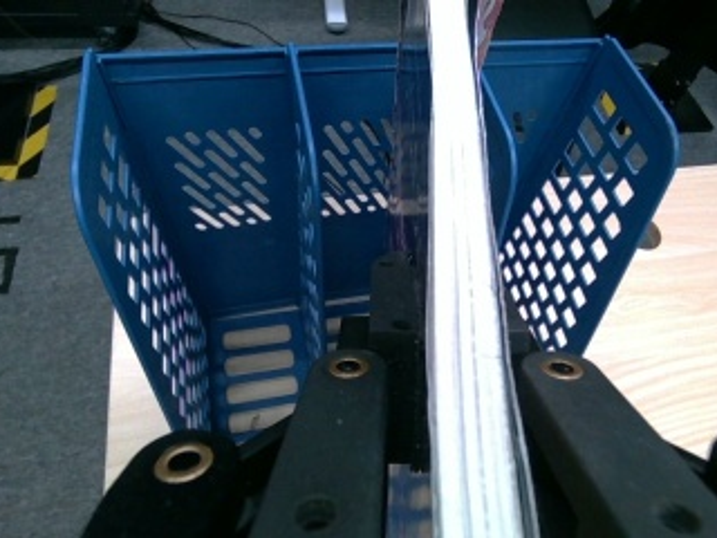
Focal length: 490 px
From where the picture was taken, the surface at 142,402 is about 40.7 centimeters away.
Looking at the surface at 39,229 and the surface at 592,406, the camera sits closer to the surface at 592,406.
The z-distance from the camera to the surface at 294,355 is 43.2 centimeters.
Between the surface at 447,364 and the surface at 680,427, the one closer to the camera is the surface at 447,364.
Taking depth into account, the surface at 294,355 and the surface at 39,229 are 105.3 centimeters apart.
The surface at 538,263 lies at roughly 34.6 centimeters from the camera.
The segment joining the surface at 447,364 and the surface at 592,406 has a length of 2.1 centimeters.
